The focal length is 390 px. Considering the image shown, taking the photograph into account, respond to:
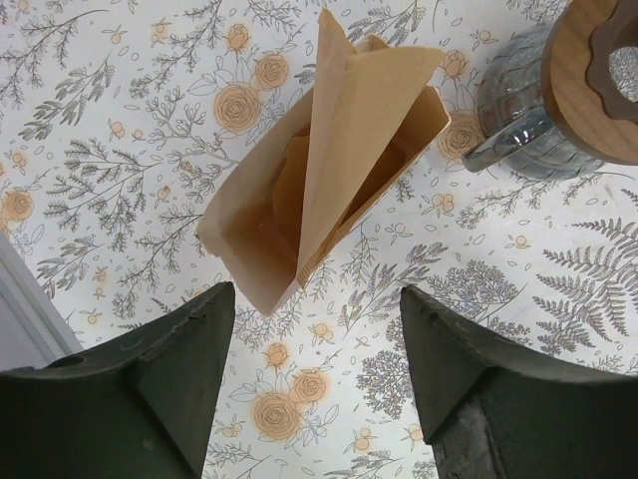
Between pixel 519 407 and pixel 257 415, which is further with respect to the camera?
pixel 257 415

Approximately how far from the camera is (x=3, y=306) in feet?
1.271

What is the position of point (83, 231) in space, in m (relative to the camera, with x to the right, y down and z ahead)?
(-0.212, -0.011, 0.345)

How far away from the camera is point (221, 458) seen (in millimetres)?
350

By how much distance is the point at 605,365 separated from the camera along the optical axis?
0.997 feet

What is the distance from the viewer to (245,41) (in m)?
0.313

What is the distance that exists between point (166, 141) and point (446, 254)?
25.0 centimetres

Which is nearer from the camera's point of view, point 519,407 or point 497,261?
point 519,407

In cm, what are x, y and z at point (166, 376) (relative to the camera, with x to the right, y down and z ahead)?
(-3.4, 3.0, 8.6)

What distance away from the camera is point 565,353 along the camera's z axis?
1.005 ft

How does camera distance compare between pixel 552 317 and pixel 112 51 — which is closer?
pixel 552 317

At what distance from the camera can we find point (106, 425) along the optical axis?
62mm

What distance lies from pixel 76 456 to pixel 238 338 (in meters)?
0.285

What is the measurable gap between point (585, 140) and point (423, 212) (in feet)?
0.428

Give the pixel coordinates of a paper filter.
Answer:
(364, 131)

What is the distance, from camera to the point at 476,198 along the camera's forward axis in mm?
304

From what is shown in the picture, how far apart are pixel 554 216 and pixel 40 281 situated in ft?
1.466

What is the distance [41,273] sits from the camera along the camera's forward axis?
354mm

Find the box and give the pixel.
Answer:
(267,258)
